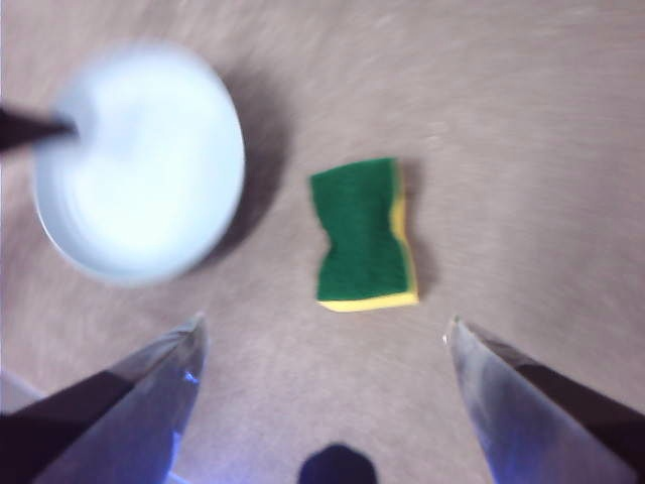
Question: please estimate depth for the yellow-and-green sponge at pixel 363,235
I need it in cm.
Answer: around 31.0 centimeters

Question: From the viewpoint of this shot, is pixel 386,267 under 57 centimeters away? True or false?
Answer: true

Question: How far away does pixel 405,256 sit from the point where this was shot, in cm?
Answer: around 30.2 centimeters

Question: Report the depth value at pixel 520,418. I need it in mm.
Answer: around 88 millimeters

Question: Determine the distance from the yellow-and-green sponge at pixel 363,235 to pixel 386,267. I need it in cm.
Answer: around 2.8 centimeters

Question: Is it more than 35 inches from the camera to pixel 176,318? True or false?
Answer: false

